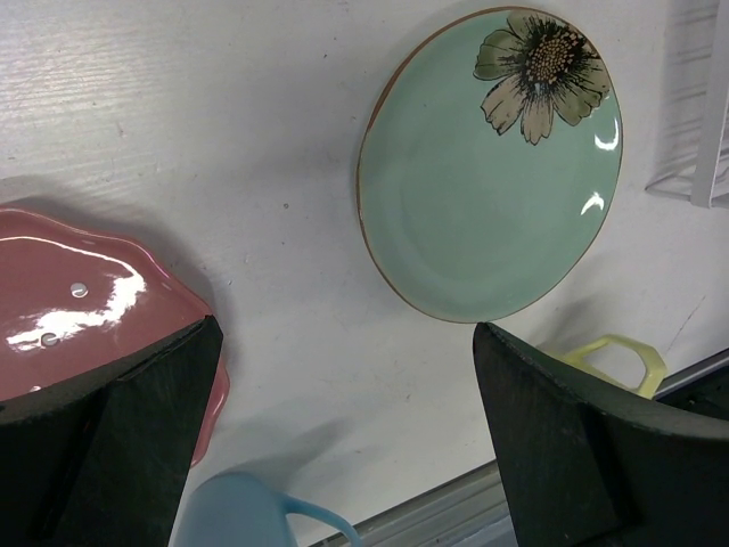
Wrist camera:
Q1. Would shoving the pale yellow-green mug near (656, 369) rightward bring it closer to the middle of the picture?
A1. no

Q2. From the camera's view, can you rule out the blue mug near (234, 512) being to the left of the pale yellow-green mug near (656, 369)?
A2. no

